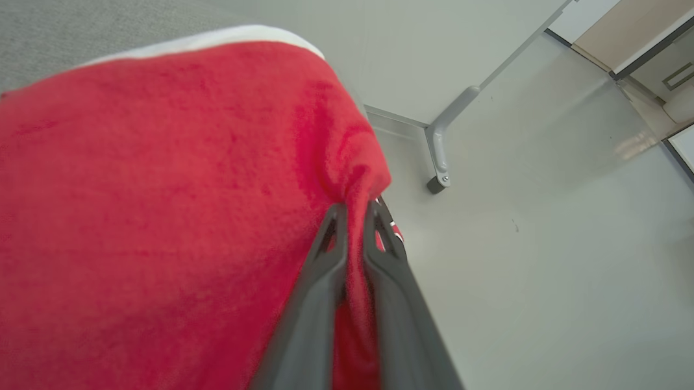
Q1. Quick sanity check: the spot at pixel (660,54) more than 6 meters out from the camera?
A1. No

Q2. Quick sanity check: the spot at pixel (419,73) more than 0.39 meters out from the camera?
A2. Yes

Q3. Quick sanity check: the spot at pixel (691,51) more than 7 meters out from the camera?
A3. No

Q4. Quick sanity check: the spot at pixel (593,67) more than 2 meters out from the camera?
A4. Yes

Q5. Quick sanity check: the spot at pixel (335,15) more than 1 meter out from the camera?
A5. No

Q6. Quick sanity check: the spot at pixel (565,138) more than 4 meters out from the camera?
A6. No

